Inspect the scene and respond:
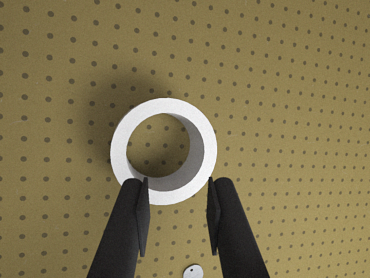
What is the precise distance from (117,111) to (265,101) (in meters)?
0.184

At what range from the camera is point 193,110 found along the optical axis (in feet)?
0.704

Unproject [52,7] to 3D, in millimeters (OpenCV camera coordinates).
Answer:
(-126, -125, 213)

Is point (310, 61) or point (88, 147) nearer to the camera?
point (88, 147)

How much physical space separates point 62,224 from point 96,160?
3.02 inches

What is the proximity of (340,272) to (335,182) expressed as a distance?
0.159m

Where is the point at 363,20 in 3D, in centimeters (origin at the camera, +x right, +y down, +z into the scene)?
(25.6, -16.9, 32.0)

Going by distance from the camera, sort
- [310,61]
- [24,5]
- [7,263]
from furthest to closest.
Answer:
[310,61], [7,263], [24,5]

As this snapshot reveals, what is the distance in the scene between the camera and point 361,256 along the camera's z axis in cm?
37.8

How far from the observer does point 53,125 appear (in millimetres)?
225

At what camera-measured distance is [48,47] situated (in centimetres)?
21.6

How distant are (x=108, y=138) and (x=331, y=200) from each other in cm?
33.7

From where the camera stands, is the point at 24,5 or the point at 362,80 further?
the point at 362,80

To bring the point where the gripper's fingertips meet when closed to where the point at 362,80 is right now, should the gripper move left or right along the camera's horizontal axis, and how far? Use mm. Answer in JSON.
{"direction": "right", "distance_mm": 268}

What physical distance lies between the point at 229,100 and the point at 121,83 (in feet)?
0.419

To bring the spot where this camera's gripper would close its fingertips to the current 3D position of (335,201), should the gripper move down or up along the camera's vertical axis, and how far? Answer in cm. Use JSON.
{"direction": "down", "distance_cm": 7.3}

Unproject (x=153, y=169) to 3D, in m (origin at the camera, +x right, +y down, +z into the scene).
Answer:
(-0.036, 0.035, 0.260)

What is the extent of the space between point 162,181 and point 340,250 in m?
0.329

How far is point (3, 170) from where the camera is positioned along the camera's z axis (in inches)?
8.56

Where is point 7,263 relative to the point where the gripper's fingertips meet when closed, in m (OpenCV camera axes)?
(-0.178, 0.102, 0.135)

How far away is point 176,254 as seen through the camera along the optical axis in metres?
0.281

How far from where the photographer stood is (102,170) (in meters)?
0.244

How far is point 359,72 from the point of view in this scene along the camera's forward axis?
0.329 metres

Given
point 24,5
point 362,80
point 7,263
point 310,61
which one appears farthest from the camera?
point 362,80

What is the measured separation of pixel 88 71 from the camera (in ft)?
0.750

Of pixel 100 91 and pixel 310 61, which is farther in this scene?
pixel 310 61

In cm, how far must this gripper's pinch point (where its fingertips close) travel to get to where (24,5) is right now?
23.6
